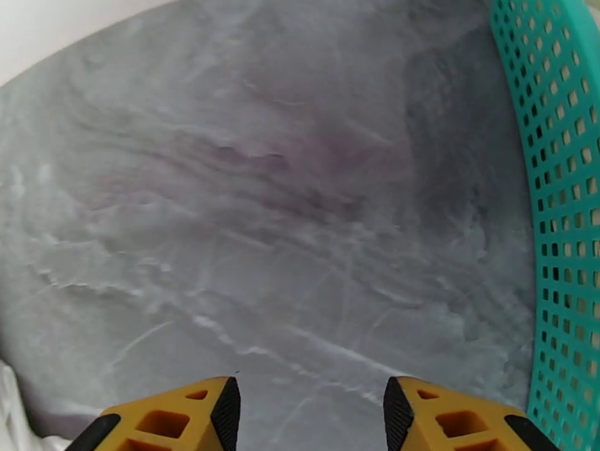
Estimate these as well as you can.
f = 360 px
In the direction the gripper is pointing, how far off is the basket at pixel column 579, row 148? 0.045m
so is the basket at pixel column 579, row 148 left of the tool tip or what no
